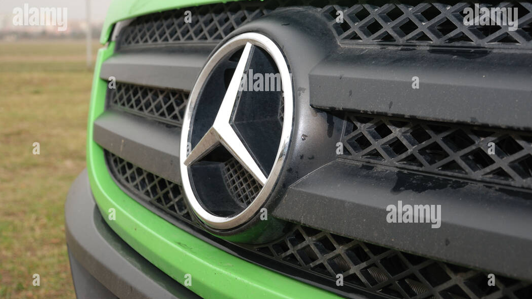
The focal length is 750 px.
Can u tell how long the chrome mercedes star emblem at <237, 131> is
20.4 cm
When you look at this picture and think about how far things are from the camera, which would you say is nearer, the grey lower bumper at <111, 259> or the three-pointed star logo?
the three-pointed star logo
